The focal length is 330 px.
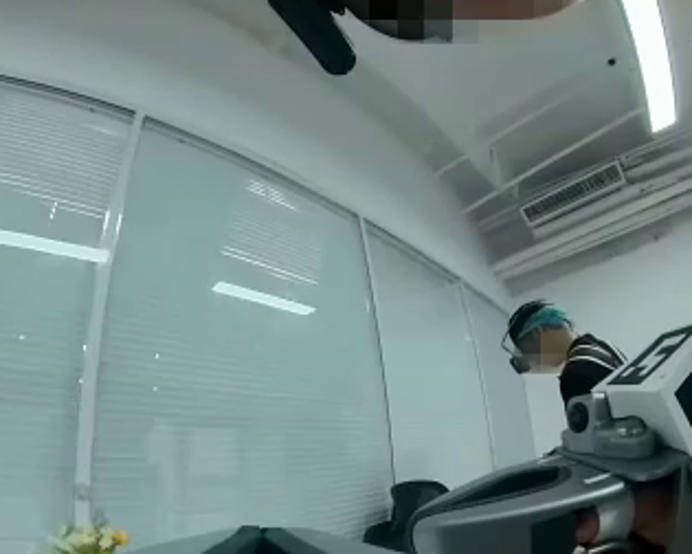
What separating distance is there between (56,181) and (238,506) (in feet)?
3.49

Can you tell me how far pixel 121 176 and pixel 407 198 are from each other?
73.26 inches

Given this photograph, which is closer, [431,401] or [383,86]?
[431,401]

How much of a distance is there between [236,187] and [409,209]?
1374 mm

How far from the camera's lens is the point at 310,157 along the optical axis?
171.3 centimetres

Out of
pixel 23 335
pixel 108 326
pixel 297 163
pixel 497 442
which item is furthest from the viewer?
pixel 497 442

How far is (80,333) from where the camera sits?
614 mm

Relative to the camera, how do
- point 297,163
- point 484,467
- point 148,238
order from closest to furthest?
1. point 148,238
2. point 297,163
3. point 484,467

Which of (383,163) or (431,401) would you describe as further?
(383,163)

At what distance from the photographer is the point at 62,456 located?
460 millimetres

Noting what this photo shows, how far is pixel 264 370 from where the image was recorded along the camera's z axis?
3.157 feet

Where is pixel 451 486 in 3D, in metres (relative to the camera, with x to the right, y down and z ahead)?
(0.587, 1.005, 1.476)

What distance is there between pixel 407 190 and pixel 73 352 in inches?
90.08

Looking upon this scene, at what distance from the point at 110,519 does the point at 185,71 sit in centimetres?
173.2

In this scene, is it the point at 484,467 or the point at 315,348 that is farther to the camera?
the point at 484,467

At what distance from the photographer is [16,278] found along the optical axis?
55.3cm

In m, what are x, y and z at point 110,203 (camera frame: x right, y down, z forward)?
(-0.654, -0.253, 0.827)

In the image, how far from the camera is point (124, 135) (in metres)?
0.97

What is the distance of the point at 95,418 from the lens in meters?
0.55

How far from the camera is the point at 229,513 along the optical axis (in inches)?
26.51

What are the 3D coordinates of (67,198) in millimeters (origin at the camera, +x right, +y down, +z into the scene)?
(-739, -269, 735)

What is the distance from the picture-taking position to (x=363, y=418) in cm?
119.5

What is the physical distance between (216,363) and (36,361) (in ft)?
1.55
